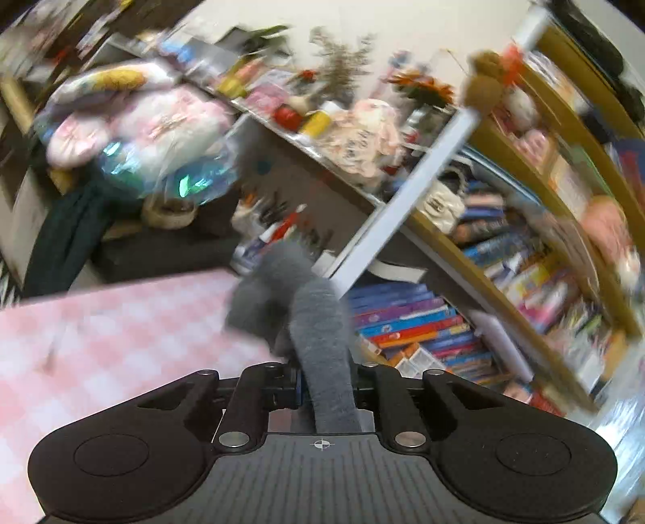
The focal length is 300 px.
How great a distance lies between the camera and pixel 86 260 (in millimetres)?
277

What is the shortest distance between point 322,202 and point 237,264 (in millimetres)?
336

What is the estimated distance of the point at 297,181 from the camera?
86.5cm

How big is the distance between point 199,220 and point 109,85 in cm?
27.5

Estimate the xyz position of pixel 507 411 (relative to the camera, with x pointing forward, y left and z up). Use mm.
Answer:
(63, -48, -35)

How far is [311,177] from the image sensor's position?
2.824 feet

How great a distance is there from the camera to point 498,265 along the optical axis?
2.120 feet

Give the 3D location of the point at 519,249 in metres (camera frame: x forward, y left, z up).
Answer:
(0.640, -0.494, 0.072)

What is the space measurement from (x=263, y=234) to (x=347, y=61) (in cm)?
51.9

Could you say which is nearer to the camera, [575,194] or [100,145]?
[100,145]

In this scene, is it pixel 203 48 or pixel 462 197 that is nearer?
pixel 462 197

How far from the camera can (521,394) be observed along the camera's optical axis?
588 millimetres

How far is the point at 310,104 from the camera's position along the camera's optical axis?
2.029 feet

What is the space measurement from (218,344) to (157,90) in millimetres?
385

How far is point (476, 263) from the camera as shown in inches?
25.60

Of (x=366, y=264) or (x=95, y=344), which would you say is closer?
(x=95, y=344)

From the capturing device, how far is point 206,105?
400mm

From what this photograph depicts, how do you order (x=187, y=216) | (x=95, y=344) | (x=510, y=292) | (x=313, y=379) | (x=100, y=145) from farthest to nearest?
1. (x=510, y=292)
2. (x=187, y=216)
3. (x=100, y=145)
4. (x=95, y=344)
5. (x=313, y=379)

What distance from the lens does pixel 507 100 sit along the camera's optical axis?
1.703ft

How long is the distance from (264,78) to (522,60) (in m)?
0.659

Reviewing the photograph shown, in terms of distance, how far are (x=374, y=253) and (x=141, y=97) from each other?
49.3cm

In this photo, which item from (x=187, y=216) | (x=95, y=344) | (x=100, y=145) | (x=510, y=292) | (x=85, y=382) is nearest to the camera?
(x=85, y=382)

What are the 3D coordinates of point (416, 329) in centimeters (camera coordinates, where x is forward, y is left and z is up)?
(66.6, -21.5, -12.0)
